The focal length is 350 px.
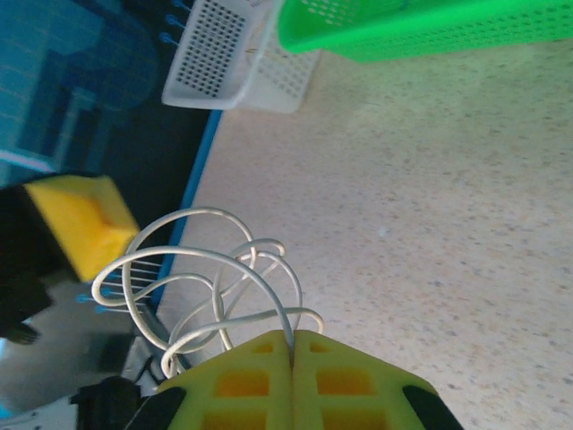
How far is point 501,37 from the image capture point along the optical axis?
0.852 ft

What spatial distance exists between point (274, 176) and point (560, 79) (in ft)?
1.076

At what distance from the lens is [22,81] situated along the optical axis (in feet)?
1.869

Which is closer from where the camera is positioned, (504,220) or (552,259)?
(552,259)

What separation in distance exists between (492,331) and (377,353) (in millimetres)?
98

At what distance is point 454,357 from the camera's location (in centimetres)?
25.4

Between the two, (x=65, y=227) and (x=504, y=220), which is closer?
(x=65, y=227)

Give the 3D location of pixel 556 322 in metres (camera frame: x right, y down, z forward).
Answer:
(0.166, 0.064, 0.214)

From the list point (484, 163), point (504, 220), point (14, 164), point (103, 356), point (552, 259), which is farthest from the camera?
point (103, 356)

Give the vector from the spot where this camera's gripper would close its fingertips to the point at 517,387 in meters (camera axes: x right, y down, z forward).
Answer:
(0.145, 0.073, 0.128)

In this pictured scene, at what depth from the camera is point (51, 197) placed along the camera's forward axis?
16.4cm

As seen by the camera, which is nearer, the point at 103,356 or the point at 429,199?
the point at 429,199

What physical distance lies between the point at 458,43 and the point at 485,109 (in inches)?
2.33

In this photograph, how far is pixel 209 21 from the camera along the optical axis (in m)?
0.657

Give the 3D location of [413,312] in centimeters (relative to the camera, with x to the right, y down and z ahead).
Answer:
(10.3, 7.7, 28.7)

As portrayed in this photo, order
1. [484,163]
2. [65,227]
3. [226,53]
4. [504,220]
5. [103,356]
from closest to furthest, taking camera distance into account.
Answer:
[65,227] → [504,220] → [484,163] → [226,53] → [103,356]

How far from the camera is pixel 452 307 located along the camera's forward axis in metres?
0.264

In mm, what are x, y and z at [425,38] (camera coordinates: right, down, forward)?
(114, -148, 287)

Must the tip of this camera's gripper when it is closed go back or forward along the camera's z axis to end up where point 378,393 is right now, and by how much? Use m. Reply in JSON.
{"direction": "back", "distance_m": 0.031}

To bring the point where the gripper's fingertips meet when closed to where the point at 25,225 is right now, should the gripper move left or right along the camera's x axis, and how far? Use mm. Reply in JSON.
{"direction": "left", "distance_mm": 142}

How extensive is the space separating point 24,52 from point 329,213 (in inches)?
22.45

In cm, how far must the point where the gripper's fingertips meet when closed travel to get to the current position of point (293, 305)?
31.2

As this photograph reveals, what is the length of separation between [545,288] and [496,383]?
7.0 cm

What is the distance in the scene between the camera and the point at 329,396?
2.41 inches

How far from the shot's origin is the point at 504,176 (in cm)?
25.9

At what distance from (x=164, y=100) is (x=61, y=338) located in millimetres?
499

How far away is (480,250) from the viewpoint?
25.9cm
